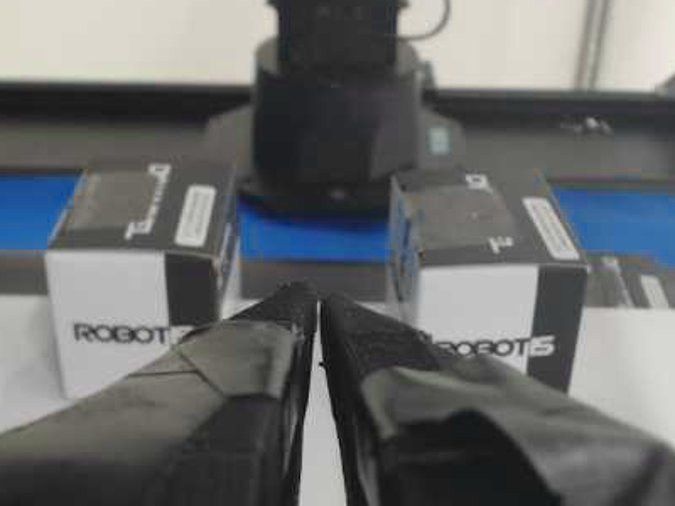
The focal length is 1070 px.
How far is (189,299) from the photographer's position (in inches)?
12.46

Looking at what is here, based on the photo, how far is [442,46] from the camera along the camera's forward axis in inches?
40.55

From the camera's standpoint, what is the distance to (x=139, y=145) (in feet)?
2.52

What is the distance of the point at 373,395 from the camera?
0.256 feet

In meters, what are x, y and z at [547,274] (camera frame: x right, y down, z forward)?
(0.061, 0.006, 0.310)

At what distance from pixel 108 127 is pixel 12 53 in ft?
0.86

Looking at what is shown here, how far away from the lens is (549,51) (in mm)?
1031

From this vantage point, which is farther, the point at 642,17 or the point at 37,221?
the point at 642,17

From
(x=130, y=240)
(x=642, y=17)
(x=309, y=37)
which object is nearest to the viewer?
(x=130, y=240)

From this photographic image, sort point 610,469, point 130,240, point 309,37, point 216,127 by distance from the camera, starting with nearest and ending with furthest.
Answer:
point 610,469, point 130,240, point 309,37, point 216,127

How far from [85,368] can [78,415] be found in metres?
0.27

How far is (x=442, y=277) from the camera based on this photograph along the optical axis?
1.009 ft

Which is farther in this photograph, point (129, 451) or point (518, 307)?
point (518, 307)

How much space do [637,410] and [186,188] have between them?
0.16m

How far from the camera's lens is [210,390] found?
76 mm

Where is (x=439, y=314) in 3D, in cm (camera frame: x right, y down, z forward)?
(3.0, 1.8, 31.3)

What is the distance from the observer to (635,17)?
1.02 meters

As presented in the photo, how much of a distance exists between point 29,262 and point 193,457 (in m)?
0.44

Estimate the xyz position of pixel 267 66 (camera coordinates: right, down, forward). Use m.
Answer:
(-0.040, -0.106, 0.611)

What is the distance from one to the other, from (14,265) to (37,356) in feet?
0.43

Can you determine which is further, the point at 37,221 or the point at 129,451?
the point at 37,221

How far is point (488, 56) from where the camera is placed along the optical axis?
1.04 metres

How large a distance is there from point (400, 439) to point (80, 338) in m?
0.27
